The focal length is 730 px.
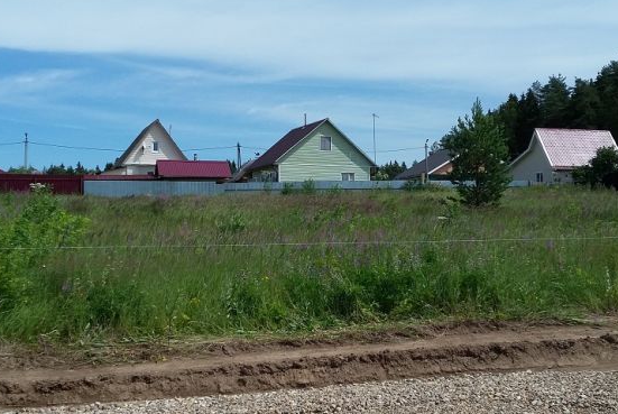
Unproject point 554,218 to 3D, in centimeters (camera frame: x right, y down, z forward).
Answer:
(515, 24, 1516)

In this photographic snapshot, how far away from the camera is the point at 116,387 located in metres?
6.18

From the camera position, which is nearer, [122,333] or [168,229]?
[122,333]

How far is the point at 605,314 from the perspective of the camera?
8674 mm

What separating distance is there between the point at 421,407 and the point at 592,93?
79.5 metres

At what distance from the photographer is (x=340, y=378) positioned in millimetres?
6578

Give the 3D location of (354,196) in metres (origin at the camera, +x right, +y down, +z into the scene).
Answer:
(1.81, -0.40, 28.59)

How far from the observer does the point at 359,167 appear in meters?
51.9

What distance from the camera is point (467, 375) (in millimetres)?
6715

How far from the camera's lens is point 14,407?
5944mm

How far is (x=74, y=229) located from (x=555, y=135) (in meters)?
52.9

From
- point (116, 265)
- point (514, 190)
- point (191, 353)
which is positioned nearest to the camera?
point (191, 353)

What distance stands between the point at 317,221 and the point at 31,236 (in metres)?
6.29

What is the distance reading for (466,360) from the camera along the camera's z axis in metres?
7.02

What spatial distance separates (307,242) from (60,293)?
3.35 meters

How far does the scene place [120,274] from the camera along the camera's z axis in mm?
7969

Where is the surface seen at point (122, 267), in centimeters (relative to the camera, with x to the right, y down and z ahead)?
(-208, 67, 819)

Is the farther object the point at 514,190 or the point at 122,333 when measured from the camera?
the point at 514,190

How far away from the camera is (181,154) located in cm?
6630

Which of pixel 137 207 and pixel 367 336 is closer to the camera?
pixel 367 336

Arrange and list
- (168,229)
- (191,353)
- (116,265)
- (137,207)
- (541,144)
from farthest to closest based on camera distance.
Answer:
1. (541,144)
2. (137,207)
3. (168,229)
4. (116,265)
5. (191,353)

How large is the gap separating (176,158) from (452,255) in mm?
58905

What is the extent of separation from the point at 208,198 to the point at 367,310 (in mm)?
20978
